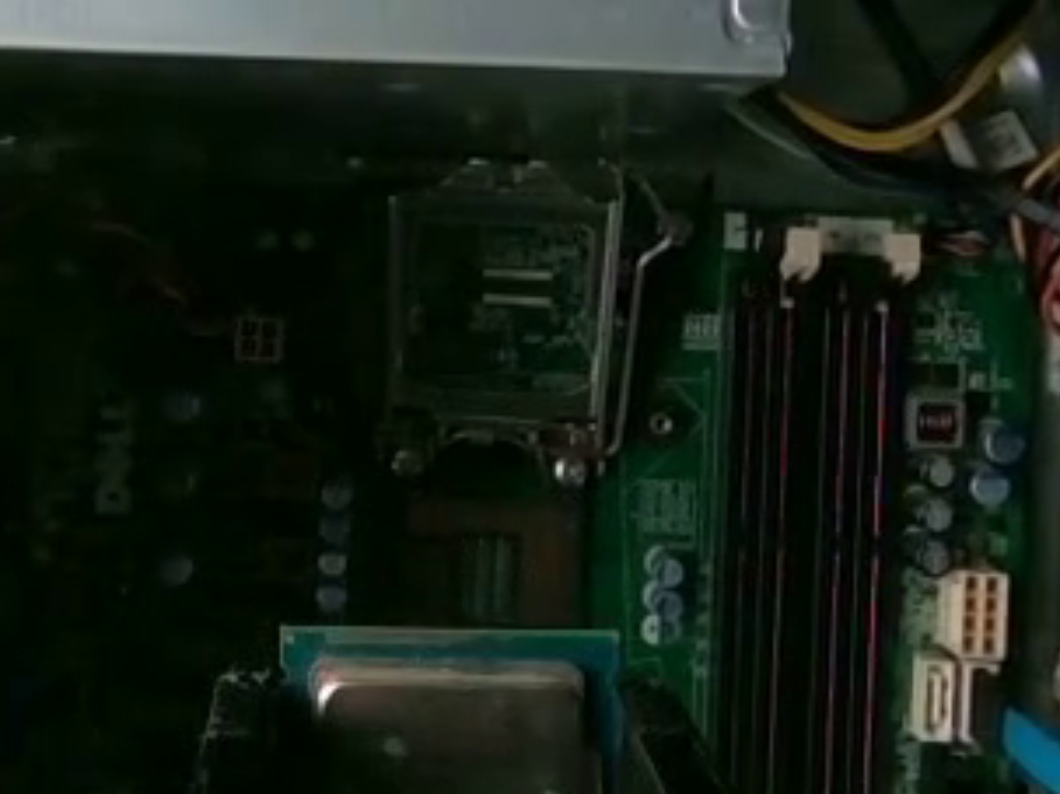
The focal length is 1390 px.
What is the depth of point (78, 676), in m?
0.311
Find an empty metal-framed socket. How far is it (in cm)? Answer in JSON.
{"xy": [505, 323], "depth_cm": 30.8}
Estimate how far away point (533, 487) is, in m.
0.306
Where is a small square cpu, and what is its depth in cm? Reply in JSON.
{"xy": [449, 792], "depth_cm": 15.1}
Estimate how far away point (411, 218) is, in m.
0.302
